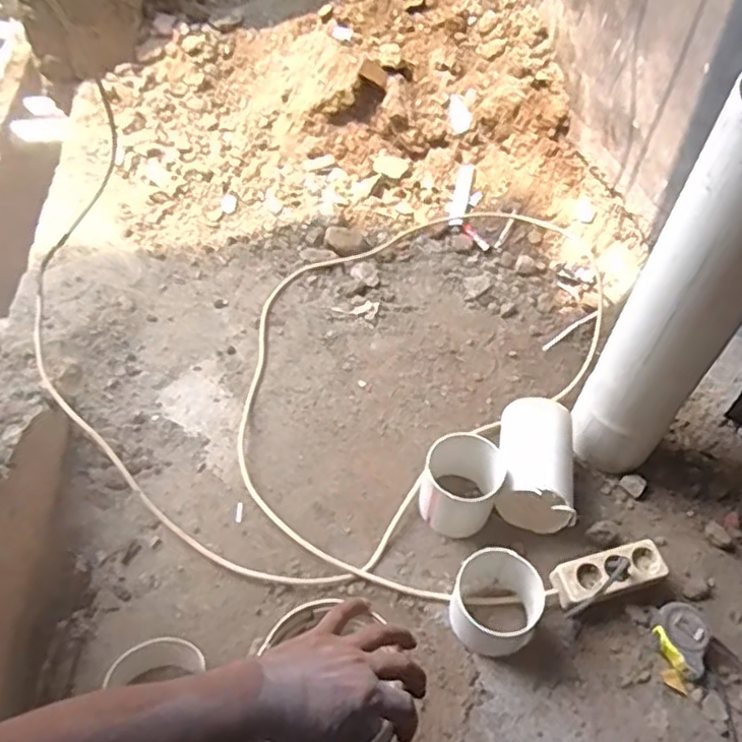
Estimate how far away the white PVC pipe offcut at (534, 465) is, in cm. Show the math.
Edges: (537, 397), (536, 534)
Real size ≈ 21.6 cm
Size in the image = √((537 - 536)² + (534 - 397)²) = 137 px
Focal length ≈ 670 px
Distance from the camera = focal length × real size / size in the image = 670 × 21.6 / 137 = 105.6 cm
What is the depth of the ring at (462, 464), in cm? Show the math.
Edges: (460, 432), (460, 539)
Real size ≈ 16.1 cm
Size in the image = 539 - 432 = 107 px
Distance from the camera = focal length × real size / size in the image = 670 × 16.1 / 107 = 100.8 cm
